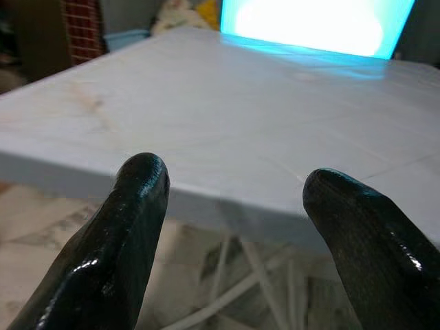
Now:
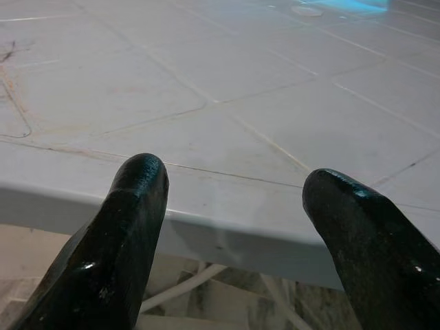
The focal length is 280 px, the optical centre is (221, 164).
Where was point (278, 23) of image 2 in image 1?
[295, 84]
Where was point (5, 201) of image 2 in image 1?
hidden
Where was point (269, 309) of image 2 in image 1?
out of view
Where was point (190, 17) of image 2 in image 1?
[231, 77]
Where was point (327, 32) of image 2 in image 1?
[332, 92]
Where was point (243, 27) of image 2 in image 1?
[270, 85]
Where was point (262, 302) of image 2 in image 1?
out of view
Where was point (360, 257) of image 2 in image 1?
on the gripper
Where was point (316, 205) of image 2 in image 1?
on the gripper
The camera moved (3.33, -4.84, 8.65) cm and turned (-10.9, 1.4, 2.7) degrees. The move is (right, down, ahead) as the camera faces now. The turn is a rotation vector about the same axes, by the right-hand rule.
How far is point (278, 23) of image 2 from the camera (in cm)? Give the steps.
Same point in image 1: (295, 84)
Lens distortion: small
With the camera's turn undone = (295, 84) rotated by (10.9, -1.4, -2.7) degrees = (288, 19)
Disparity in x = 288 - 278 = 10 px
Pixels from centre = 288 - 221 = 67 px
Depth = (focal length × move right - pixels from centre × move ahead) / disparity = (280 × 3.33 - 67 × 8.65) / 10 = (932.4 - 579.55) / 10 = 352.85 / 10 = 35.3 cm
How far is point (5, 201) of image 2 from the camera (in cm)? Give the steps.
Same point in image 1: hidden, so can't triangulate
Depth by eye ≈ 14.4 cm
